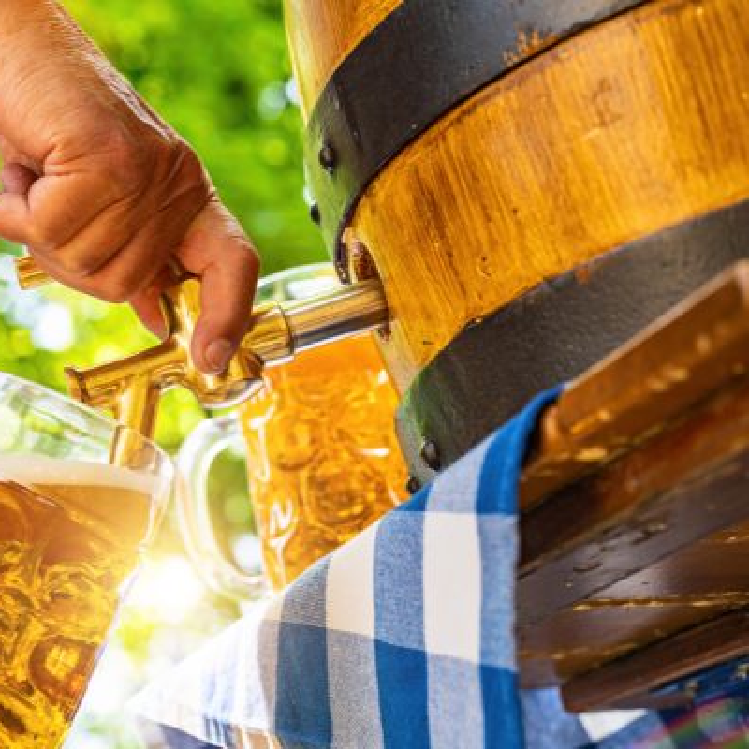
nearest to cam (the brass beer tap located at (244, 366)|the mug handle located at (201, 514)) - The brass beer tap
distance camera to the spot at pixel (543, 115) - 1006 millimetres
dist the spot at pixel (111, 517) to the beer mug located at (298, 454) - 323 millimetres
